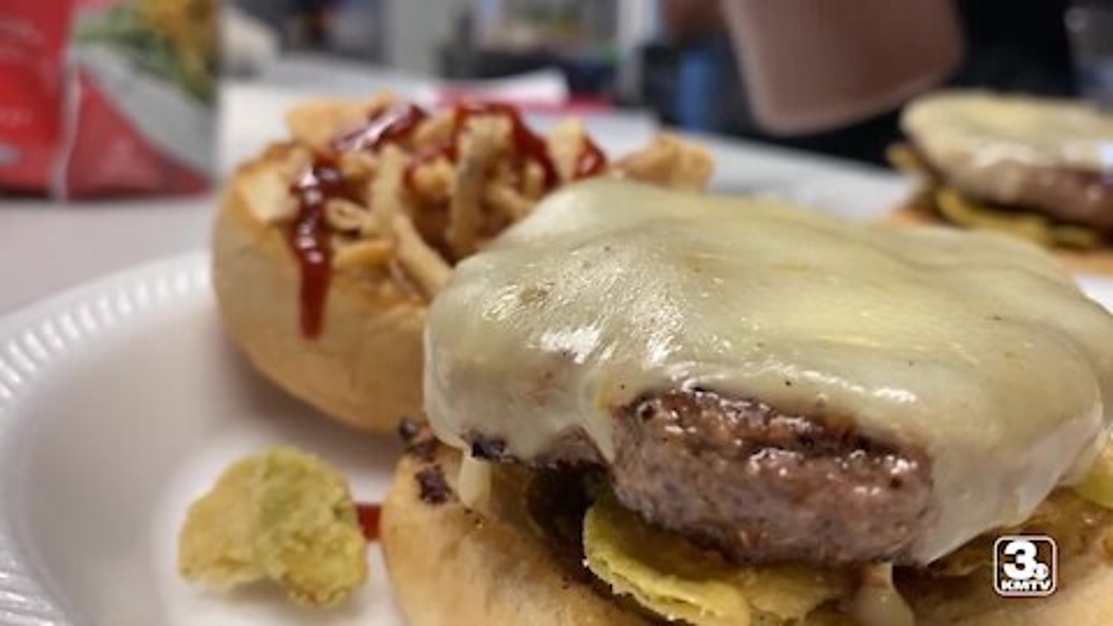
How far does the top bun of burger at (386, 235) extend at its longest?
1) 107 mm
2) 407 mm
3) 209 mm
4) 55 mm
1) 107 mm
